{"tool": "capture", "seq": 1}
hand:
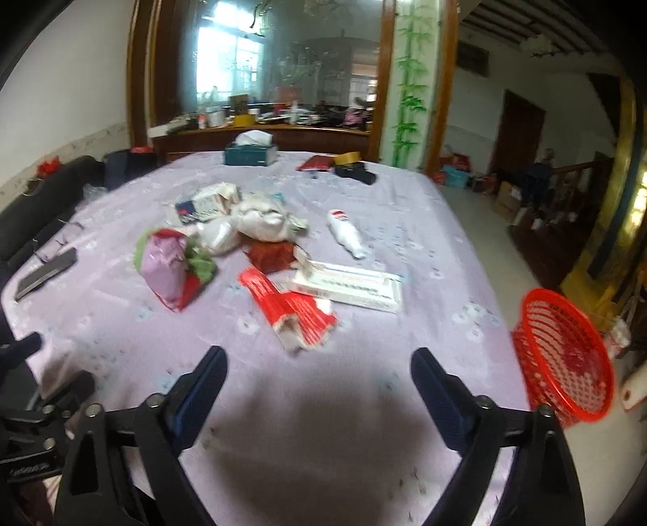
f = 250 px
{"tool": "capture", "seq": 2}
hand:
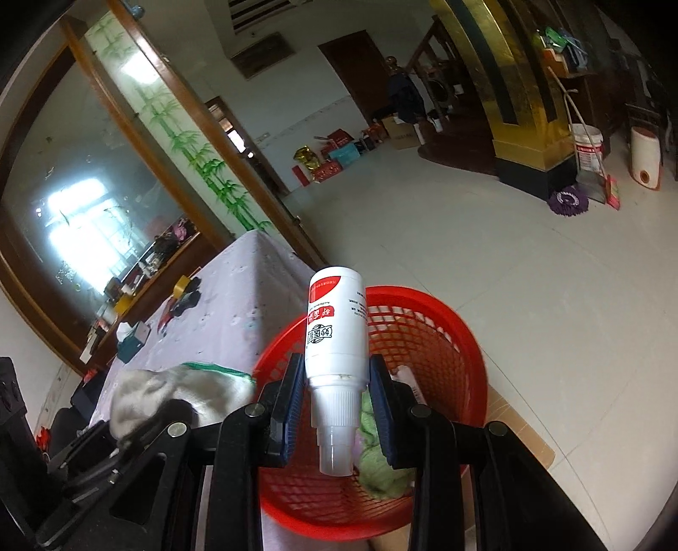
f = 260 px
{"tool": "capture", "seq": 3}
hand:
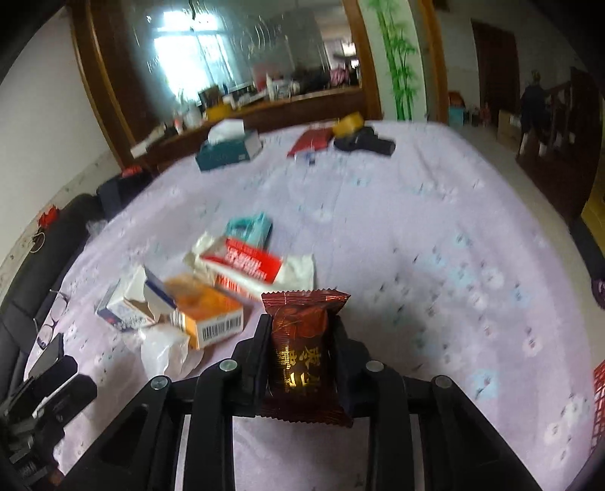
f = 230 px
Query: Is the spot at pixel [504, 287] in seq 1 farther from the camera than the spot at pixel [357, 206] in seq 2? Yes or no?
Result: no
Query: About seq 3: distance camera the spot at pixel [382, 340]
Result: about 148mm
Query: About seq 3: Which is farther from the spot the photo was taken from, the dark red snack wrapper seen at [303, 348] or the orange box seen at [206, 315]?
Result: the orange box
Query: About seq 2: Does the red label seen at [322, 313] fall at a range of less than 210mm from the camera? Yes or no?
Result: yes
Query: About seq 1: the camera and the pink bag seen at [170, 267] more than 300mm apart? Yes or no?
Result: no
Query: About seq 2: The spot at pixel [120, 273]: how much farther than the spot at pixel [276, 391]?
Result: about 912mm
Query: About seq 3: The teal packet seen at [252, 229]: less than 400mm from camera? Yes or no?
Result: yes
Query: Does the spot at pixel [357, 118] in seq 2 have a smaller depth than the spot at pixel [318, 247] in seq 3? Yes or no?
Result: no
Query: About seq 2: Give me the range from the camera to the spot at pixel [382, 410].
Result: about 84mm
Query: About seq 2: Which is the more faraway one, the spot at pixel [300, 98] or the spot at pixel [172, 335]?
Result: the spot at pixel [300, 98]
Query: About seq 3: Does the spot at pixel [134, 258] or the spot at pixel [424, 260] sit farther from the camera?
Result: the spot at pixel [134, 258]
